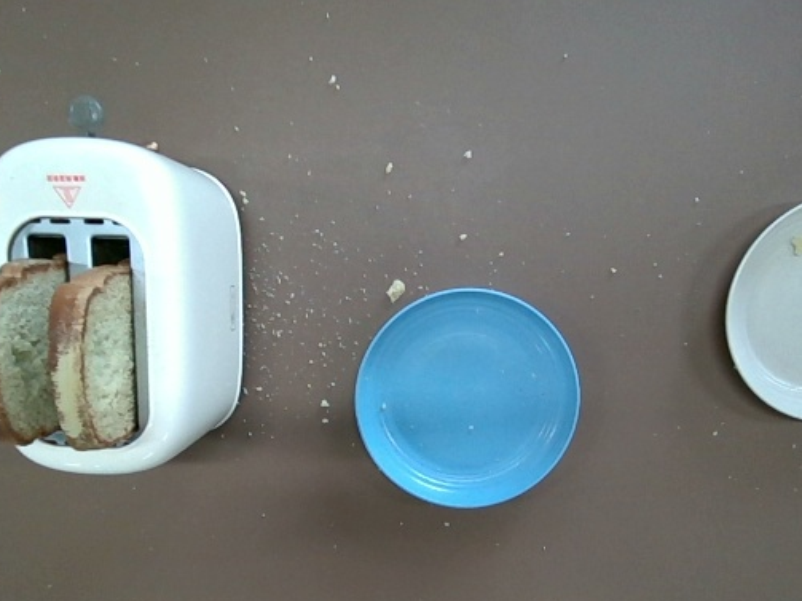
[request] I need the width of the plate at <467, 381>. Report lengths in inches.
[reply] The plate at <467, 381>: about 7.7 inches.
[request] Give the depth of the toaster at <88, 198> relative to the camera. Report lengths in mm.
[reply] Around 384 millimeters.
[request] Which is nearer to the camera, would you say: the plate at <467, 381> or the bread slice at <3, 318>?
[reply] The closer one is the bread slice.
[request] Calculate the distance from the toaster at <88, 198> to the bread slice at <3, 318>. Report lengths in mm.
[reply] Estimated: 93 millimeters.
